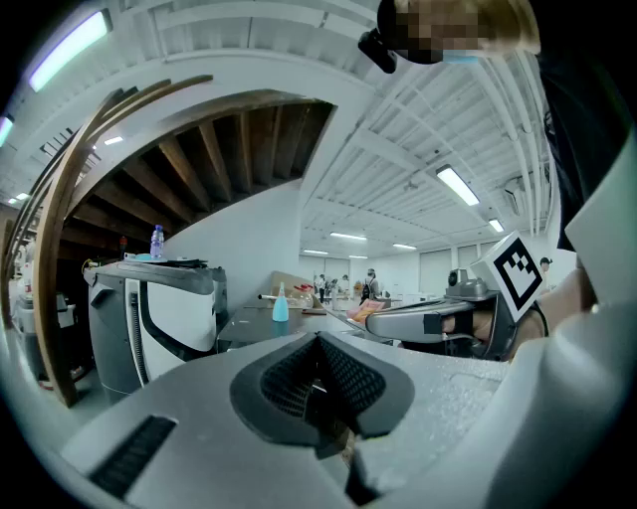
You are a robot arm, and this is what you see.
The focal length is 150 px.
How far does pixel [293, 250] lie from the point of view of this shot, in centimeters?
Roughly 210.8 cm.
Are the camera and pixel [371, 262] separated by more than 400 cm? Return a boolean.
True
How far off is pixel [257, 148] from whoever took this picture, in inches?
Around 48.9 in.
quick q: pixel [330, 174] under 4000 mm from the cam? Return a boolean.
True
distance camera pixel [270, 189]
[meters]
I'd say 1.977 m.
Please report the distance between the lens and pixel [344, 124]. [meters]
Around 1.077 m.
